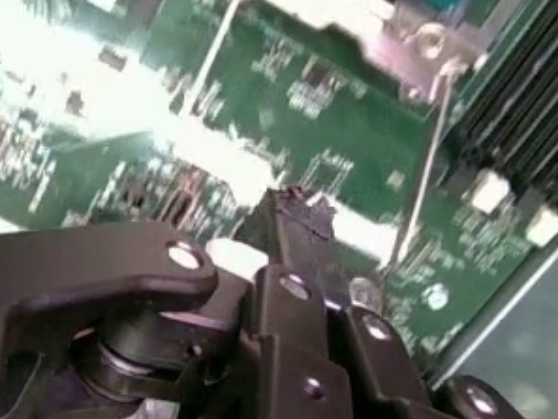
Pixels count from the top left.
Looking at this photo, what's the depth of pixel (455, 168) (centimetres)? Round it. The camera is 21 centimetres from pixel (455, 168).
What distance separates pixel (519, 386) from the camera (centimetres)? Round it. Somewhere near 22 centimetres.
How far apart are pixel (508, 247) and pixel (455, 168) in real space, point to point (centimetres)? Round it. About 5 centimetres, straight-line.
